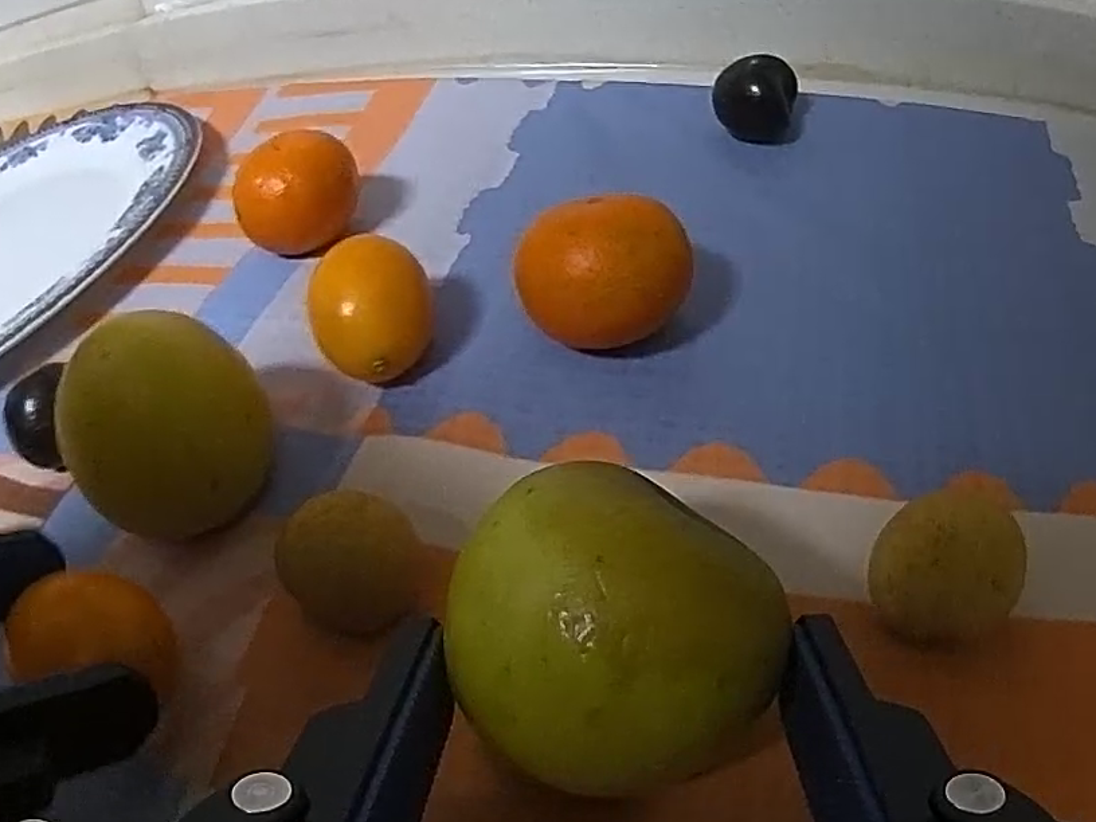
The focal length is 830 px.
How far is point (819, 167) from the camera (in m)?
0.251
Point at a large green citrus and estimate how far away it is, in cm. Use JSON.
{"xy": [614, 630], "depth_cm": 9.5}
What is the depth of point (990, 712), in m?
0.127
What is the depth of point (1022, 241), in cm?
22.1
